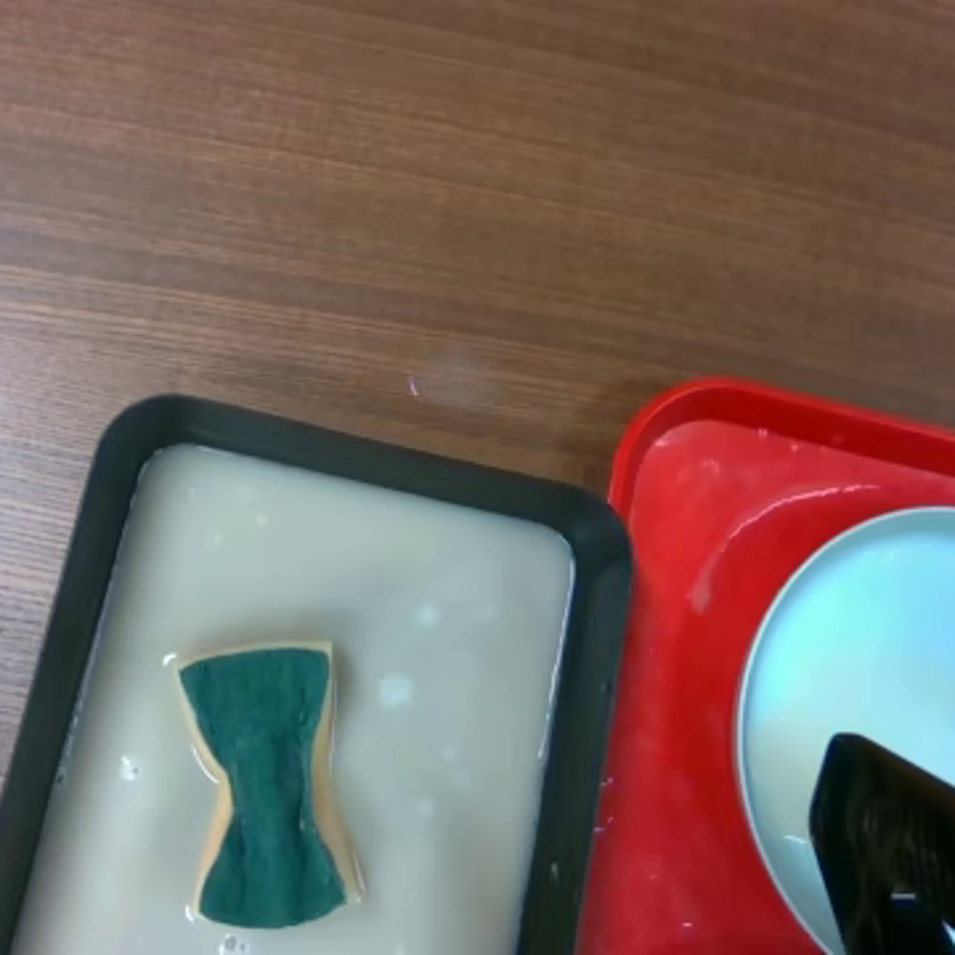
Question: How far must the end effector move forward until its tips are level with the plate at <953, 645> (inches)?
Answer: 8.2

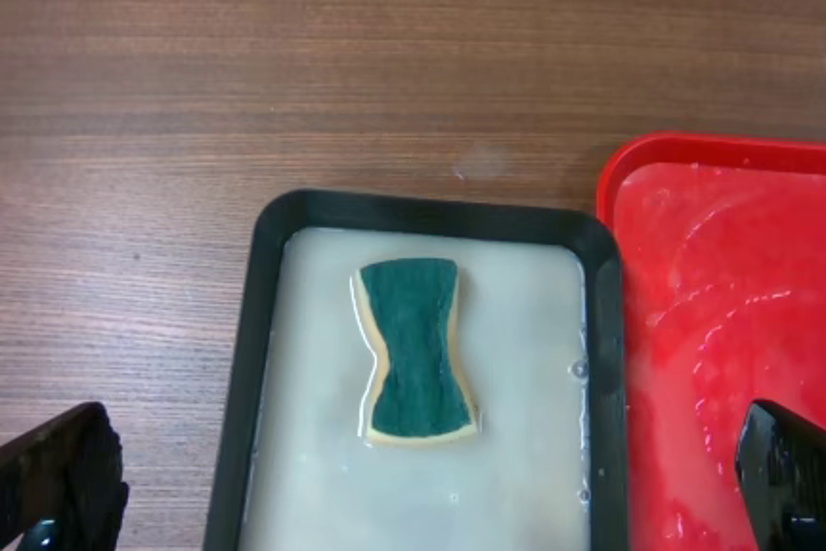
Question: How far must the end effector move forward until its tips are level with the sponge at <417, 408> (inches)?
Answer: 6.1

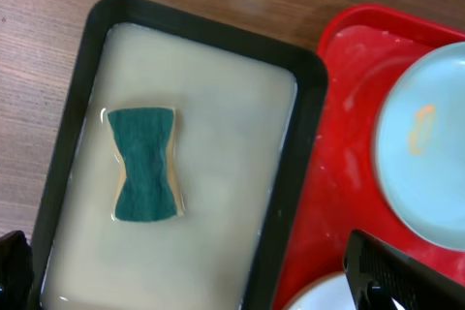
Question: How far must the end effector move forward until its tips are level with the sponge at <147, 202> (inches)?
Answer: 4.8

